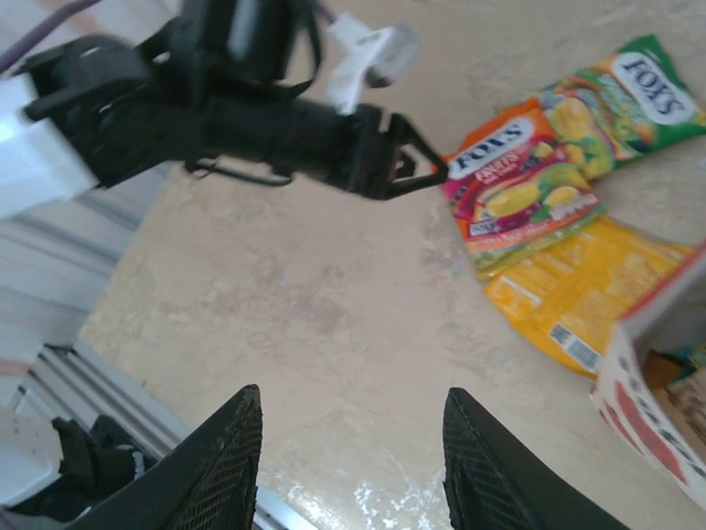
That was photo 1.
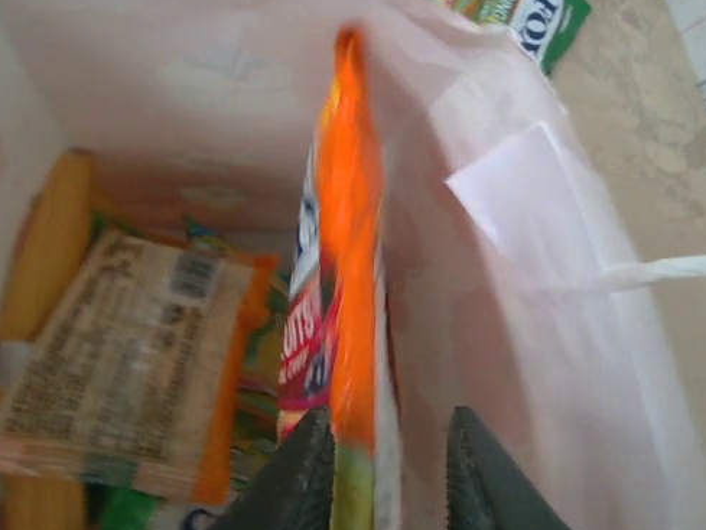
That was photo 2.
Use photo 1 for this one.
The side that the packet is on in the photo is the right.
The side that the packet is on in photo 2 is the left.
